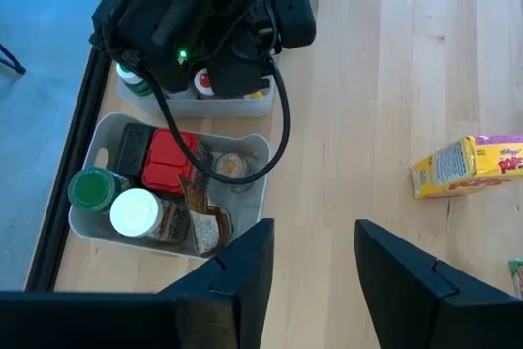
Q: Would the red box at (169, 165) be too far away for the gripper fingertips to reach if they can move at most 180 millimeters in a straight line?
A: yep
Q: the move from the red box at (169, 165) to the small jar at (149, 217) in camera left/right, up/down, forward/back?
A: left 3 millimeters, down 50 millimeters and back 41 millimeters
